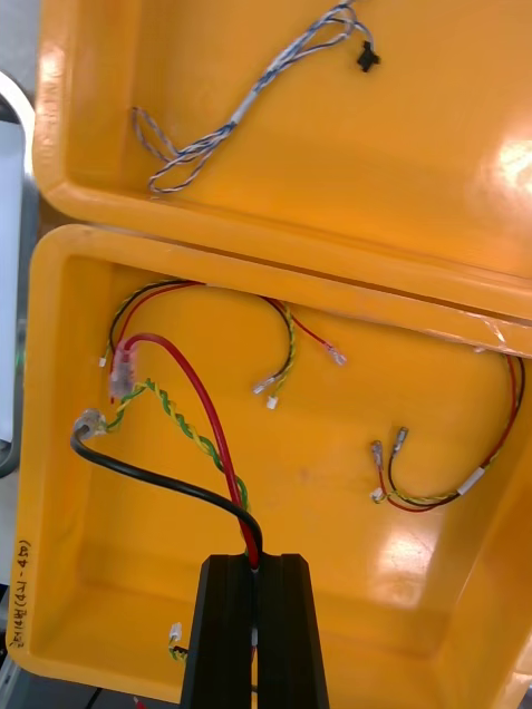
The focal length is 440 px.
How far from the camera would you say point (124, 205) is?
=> About 8.2 in
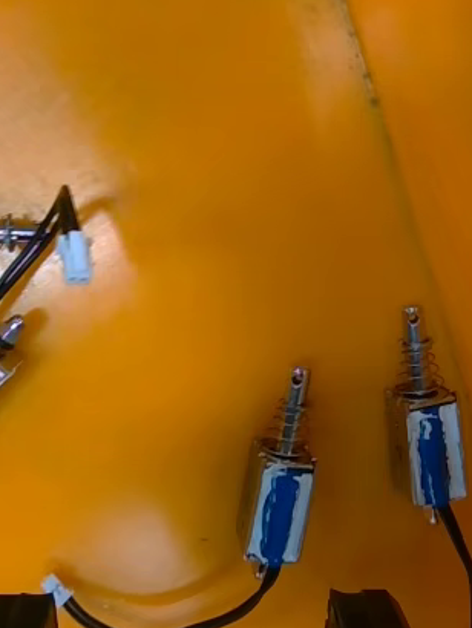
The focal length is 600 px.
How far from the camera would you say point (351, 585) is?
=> About 7.0 in
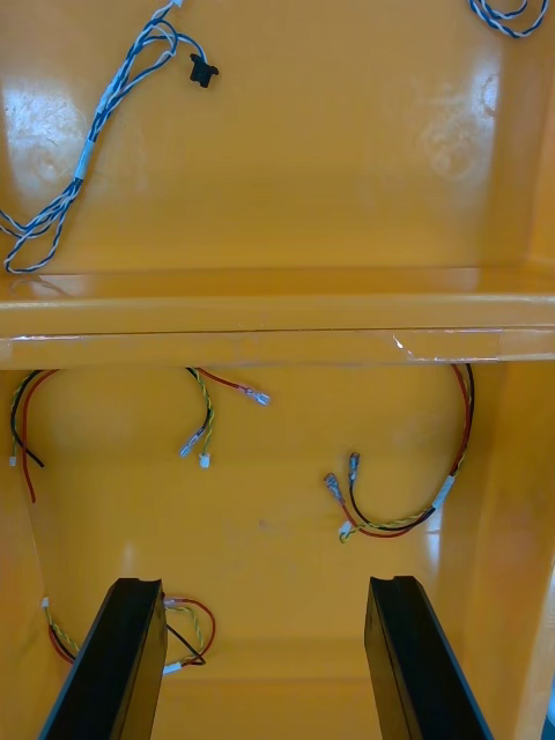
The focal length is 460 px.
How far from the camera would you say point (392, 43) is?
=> About 8.5 in
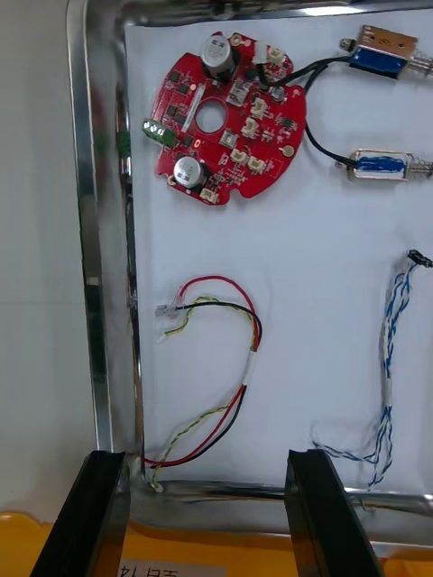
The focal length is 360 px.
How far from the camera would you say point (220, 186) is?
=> About 8.1 in
